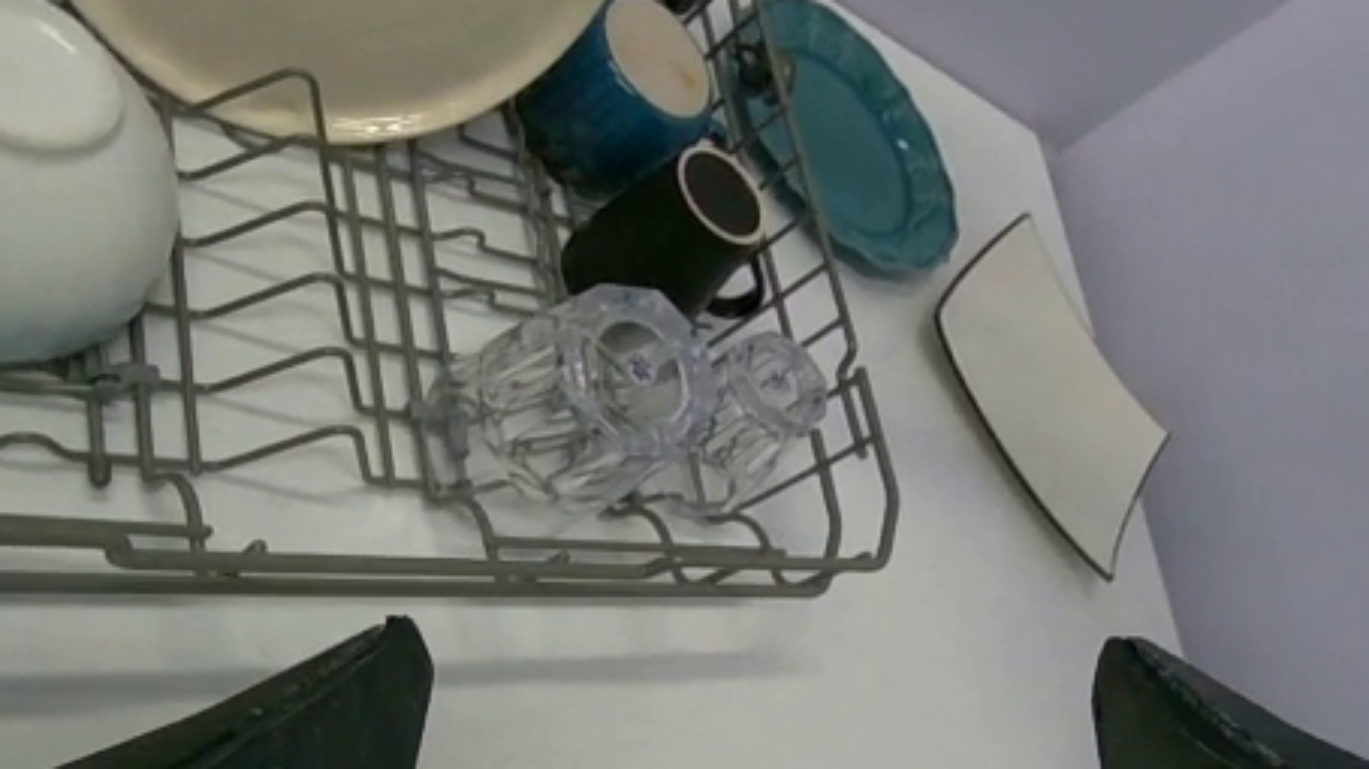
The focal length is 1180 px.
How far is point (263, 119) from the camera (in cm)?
46.0
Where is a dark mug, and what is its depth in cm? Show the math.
Position in the image: (676, 236)
Endpoints: (580, 230), (761, 230)
Apparent size = 761 - 580 = 181 px
True size: about 8.3 cm
Distance from the camera = focal length * true size / apparent size = 1180 * 8.3 / 181 = 54.1 cm
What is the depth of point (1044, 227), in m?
0.970
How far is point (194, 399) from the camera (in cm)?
40.1
